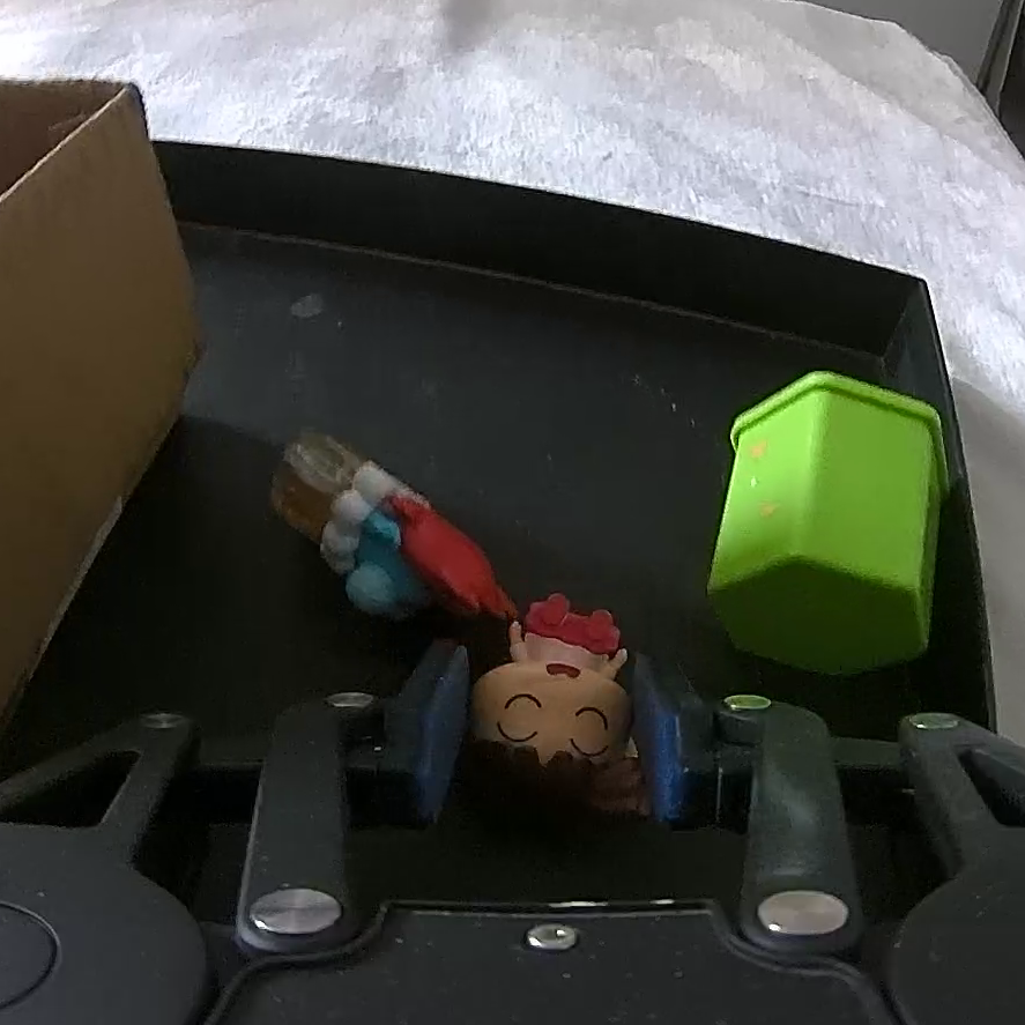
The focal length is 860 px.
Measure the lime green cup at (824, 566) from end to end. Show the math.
Real span: about 6.9 cm
Endpoints: (809, 672), (852, 378)
Span in pixels = sqrt((852 - 809)^2 + (672 - 378)^2) = 297 px
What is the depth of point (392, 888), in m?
0.15
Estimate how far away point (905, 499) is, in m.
0.17
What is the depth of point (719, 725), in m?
0.10
